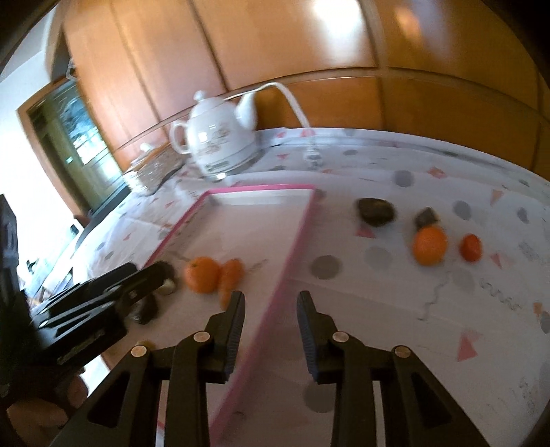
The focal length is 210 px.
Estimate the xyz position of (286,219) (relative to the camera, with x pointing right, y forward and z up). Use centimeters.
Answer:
(2.1, 26.5, 2.5)

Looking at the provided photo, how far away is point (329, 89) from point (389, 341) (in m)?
0.44

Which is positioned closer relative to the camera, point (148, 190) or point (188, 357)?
point (188, 357)

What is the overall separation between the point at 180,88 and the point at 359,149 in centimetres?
55.9

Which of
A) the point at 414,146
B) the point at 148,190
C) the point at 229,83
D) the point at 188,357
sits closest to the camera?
the point at 188,357

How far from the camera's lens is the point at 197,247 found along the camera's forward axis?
0.928 feet

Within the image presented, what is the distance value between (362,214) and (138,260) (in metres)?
0.35

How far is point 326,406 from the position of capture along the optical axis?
0.12 metres

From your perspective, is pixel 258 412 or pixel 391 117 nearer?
pixel 258 412

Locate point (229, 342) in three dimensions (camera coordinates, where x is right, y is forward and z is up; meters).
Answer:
(-0.016, 0.076, -0.041)

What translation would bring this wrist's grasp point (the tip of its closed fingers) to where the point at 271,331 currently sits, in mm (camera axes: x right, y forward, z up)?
(0, 42, -43)

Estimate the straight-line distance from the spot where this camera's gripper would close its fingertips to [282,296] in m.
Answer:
0.06

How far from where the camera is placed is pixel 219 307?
0.20 m

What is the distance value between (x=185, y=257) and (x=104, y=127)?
1.33 m

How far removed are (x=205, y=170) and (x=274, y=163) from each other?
15.8 cm

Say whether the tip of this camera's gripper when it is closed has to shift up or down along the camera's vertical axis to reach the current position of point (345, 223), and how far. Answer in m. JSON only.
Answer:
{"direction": "up", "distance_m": 0.055}

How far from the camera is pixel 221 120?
357 mm

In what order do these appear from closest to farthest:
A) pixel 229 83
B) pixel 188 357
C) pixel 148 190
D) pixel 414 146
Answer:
pixel 188 357
pixel 414 146
pixel 229 83
pixel 148 190

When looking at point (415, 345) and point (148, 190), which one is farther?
point (148, 190)

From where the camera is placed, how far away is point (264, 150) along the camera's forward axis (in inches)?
18.48

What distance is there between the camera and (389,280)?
0.17 metres

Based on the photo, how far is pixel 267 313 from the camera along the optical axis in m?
0.16

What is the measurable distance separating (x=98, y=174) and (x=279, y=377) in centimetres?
437.1

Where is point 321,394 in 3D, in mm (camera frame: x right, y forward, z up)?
(38, 123, -115)

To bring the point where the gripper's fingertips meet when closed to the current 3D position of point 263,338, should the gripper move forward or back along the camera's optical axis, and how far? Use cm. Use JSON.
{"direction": "forward", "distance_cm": 2.6}

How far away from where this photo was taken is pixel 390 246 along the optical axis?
199 millimetres

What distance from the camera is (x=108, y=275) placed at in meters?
0.15
